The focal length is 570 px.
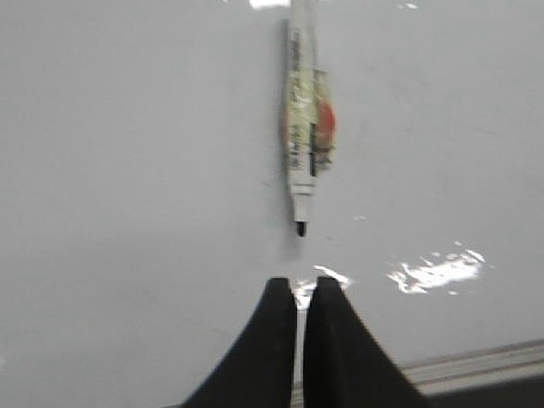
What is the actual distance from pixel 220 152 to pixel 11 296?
12.8 centimetres

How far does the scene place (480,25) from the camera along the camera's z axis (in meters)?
0.324

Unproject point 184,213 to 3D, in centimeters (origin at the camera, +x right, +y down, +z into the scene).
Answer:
(-4.7, 0.5, 31.3)

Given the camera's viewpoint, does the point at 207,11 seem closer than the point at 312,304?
No

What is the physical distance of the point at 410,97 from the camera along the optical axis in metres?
0.320

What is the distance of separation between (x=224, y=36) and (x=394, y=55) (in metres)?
0.098

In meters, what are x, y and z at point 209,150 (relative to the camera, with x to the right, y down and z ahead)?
(-0.034, -0.029, 0.316)

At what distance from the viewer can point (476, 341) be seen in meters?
0.313

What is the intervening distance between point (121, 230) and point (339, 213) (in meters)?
0.117

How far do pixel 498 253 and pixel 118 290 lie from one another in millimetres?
205

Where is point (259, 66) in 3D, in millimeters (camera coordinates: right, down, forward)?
(-7, -77, 320)

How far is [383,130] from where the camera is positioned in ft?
1.046

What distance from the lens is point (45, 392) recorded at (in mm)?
306

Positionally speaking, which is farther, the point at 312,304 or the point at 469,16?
the point at 469,16

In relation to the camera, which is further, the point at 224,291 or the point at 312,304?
the point at 224,291

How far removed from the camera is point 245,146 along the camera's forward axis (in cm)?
31.6

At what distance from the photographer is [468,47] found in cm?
32.3

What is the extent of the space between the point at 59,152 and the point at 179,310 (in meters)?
0.105

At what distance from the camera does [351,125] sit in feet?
1.044

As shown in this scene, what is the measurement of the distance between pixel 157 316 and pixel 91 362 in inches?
1.52

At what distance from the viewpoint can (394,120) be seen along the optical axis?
1.047ft
